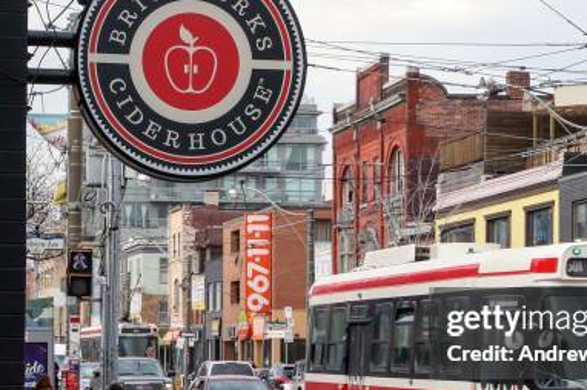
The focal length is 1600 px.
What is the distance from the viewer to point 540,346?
18.8 m

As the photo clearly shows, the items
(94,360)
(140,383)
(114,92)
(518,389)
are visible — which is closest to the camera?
(114,92)

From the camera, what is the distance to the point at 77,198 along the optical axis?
1169 inches

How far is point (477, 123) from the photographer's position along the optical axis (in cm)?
7142

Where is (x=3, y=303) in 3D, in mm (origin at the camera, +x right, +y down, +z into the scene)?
(-1162, 435, 6450)

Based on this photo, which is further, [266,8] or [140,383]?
[140,383]

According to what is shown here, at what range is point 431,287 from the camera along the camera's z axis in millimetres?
21695

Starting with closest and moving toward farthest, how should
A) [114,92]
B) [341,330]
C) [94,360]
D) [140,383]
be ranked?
[114,92], [341,330], [140,383], [94,360]

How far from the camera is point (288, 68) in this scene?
23.2 ft

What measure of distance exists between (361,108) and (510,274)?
56.2 m

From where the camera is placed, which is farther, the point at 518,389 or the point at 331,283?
the point at 331,283

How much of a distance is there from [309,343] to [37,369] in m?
5.52

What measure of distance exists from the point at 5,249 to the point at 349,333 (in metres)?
18.8

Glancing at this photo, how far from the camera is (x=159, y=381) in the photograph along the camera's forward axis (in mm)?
50766

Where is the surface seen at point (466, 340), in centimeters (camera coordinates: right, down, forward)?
(219, 184, 2017)

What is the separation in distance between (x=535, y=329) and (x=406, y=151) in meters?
50.2

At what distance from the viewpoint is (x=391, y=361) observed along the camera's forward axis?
22984 mm

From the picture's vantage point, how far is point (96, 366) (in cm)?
5040

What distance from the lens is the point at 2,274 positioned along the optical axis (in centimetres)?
647

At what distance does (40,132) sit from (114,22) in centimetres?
2661

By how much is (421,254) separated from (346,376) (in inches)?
105

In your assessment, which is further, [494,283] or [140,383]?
[140,383]

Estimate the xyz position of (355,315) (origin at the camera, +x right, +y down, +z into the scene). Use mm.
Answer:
(971, 1883, 24932)
